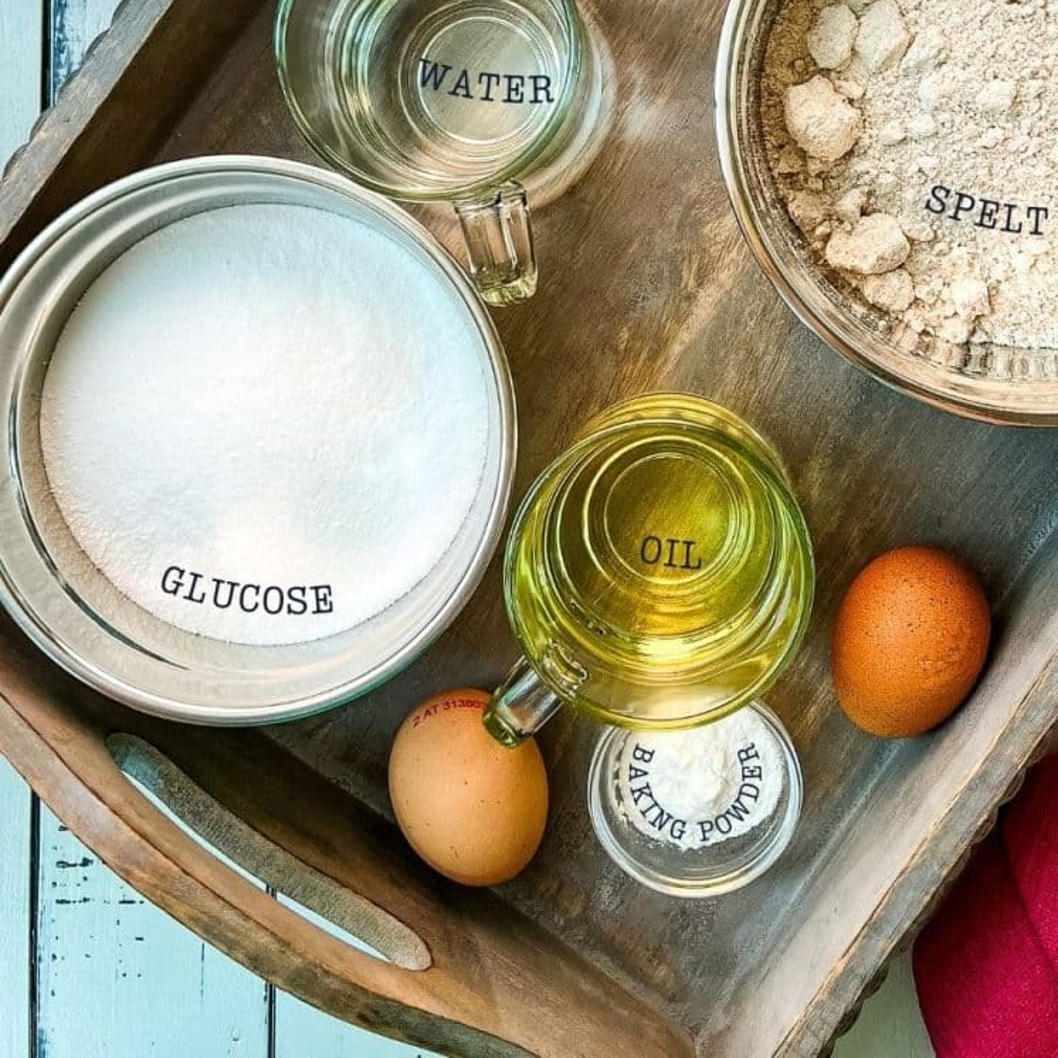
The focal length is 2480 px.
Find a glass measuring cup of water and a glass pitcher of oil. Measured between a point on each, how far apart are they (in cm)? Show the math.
Glass measuring cup of water: at (444, 68), depth ≈ 68.7 cm
Glass pitcher of oil: at (654, 573), depth ≈ 68.2 cm
Difference across the image ≈ 15.1 cm
Depth difference = 68.7 − 68.2 = 0.5 cm
Total distance = √(difference across the image² + depth difference²) = √(15.1² + 0.5²) = 15.1 cm
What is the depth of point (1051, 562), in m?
0.674
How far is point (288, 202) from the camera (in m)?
0.648
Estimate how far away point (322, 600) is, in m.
0.641
